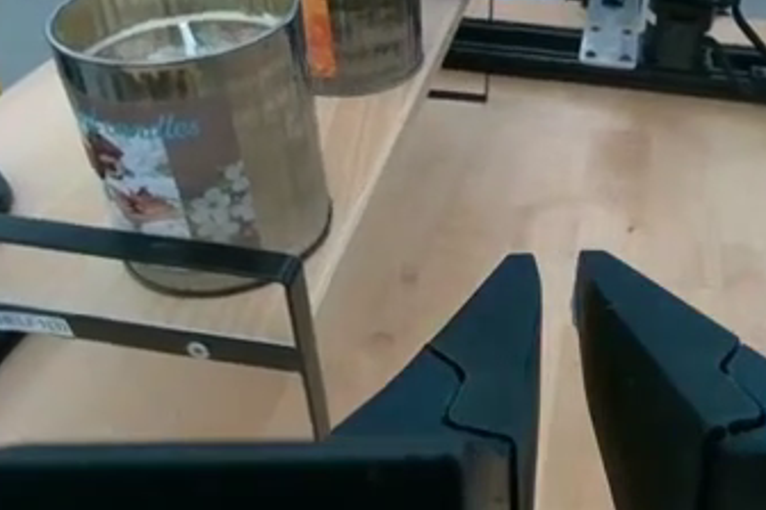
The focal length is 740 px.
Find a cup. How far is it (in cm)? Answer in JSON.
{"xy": [174, 37], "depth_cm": 25.1}
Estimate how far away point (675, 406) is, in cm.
6.5
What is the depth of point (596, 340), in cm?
9.2
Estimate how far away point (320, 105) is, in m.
0.351
